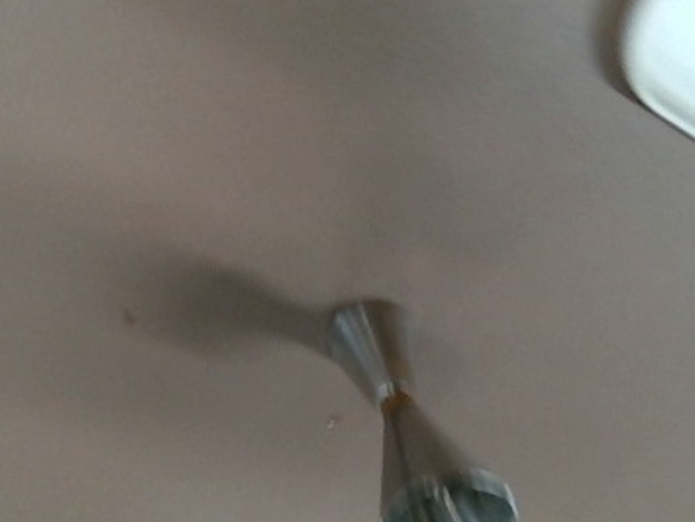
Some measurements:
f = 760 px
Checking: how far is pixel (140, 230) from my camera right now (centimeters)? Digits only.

29.9

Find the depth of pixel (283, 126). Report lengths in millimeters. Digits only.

290

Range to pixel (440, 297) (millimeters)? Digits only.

347

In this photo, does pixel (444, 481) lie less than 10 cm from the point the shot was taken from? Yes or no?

no

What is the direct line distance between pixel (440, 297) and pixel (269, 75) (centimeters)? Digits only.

12.9

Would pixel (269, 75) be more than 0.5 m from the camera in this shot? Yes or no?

no

